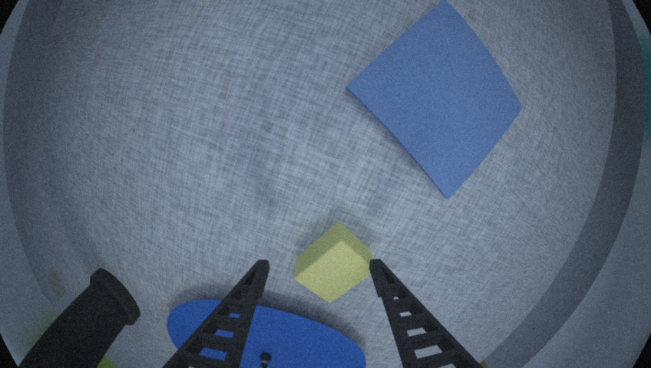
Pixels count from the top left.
[INFO] end effector approach offset of the plate at [272, 338]: 29 millimetres
[INFO] the plate at [272, 338] side relative to gripper (left/right): Left
[INFO] end effector tip to the tile at [439, 96] distance: 130 millimetres
[INFO] the bolt at [265, 359] horizontal offset from tool tip: 62 millimetres left
[INFO] the block at [333, 264] separation from fingertips: 12 millimetres
